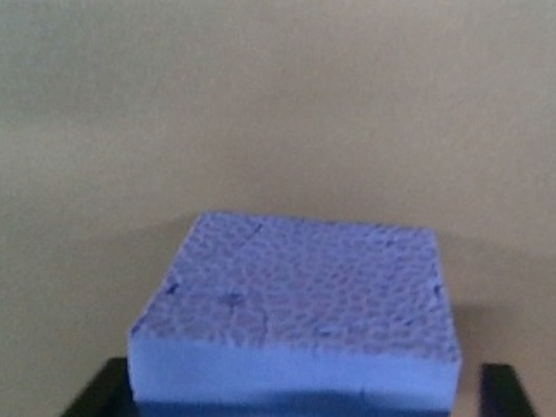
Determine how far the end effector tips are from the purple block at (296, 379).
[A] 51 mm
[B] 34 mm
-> [A]
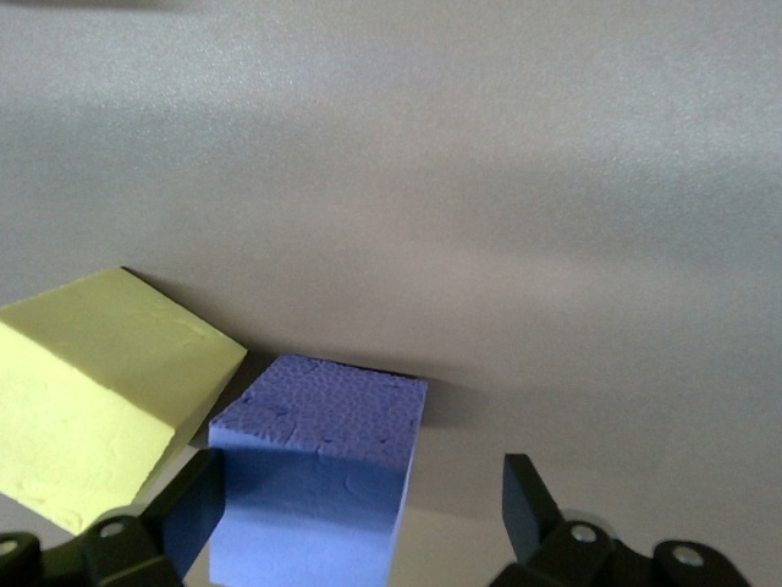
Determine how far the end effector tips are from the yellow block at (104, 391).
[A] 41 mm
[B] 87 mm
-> [B]
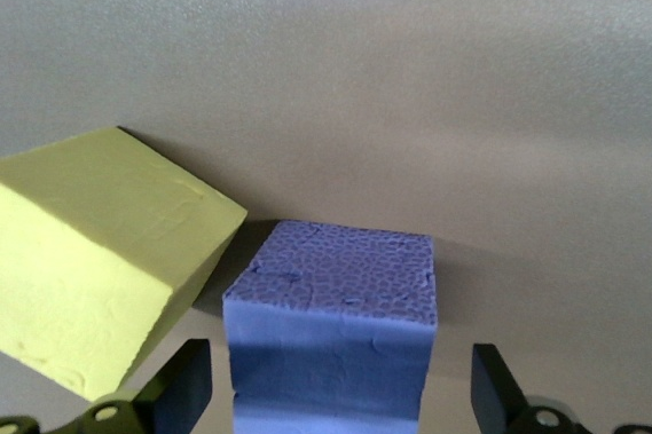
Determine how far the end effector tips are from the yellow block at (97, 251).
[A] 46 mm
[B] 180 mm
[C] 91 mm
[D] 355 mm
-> [C]
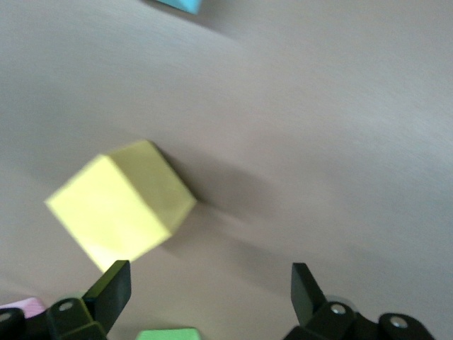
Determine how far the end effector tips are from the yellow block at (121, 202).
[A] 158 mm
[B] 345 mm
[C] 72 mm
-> [C]
